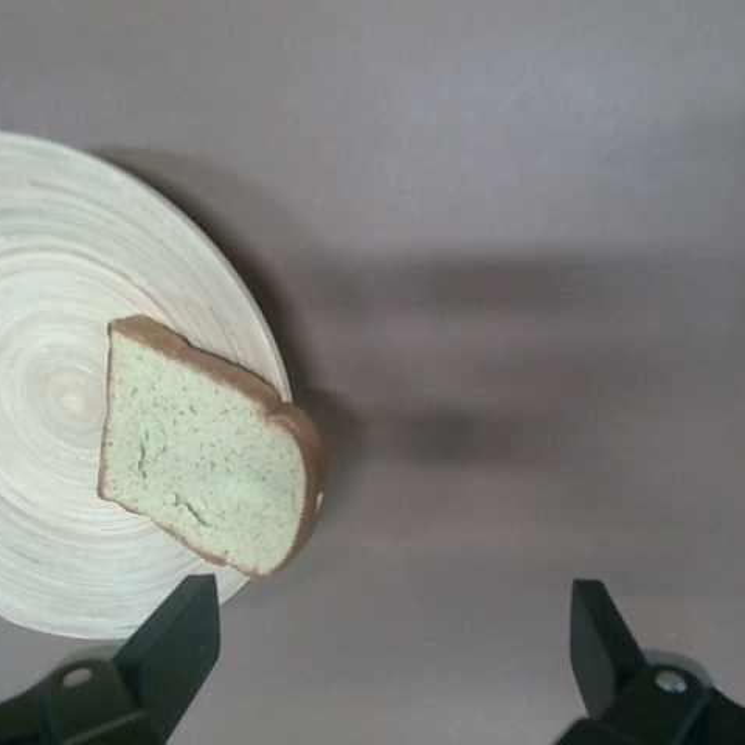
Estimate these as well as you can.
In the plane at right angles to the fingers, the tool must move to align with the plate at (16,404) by 26 centimetres to the left and 2 centimetres up.
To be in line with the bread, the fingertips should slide 12 centimetres to the left.
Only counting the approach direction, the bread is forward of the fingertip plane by 17 centimetres.
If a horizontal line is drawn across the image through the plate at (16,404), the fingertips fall below it.
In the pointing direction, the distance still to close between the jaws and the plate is 22 centimetres.
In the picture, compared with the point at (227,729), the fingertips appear higher.
